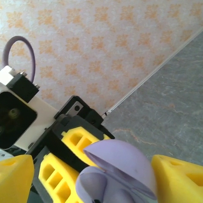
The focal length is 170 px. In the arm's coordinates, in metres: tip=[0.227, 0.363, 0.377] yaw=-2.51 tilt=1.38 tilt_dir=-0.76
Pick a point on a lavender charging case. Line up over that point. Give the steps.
Lavender charging case: at (123, 163)
Where the gripper would land: (94, 163)
Error right in the picture ≈ 0.019 m
Error up in the picture ≈ -0.006 m
Picture right, in the arm's axes = (cos(yaw), sin(yaw)) = (cos(-2.51), sin(-2.51)) = (-0.807, -0.590)
Picture up, in the arm's axes = (-sin(yaw), cos(yaw)) = (0.590, -0.807)
Move = error right · picture right + error up · picture up = 0.019 · (-0.807, -0.590) + (-0.006) · (0.590, -0.807) = (-0.019, -0.006) m
Goal = tip + move = (0.227, 0.363) + (-0.019, -0.006) = (0.208, 0.357) m
Distance to move = √((-0.019)² + (-0.006)²) = 0.01992 m
Lined up to begin with (within 0.02 m)? 0.01992 < 0.02, so yes
